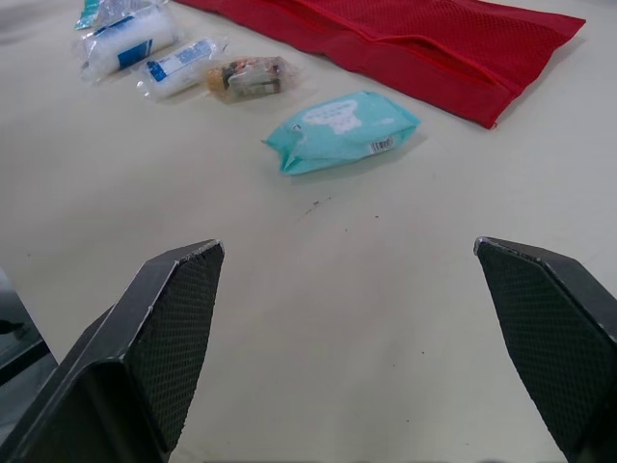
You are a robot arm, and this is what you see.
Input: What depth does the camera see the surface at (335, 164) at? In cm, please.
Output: It's roughly 23.9 cm from the lens.
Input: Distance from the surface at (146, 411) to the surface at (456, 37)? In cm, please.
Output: Approximately 36.9 cm.
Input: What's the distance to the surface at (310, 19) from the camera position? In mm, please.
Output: Estimated at 374 mm.
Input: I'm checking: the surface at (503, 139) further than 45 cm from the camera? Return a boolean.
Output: False
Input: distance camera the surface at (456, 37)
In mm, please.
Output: The camera is 328 mm from the surface at (456, 37).
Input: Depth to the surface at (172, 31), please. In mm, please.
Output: It's 362 mm away.
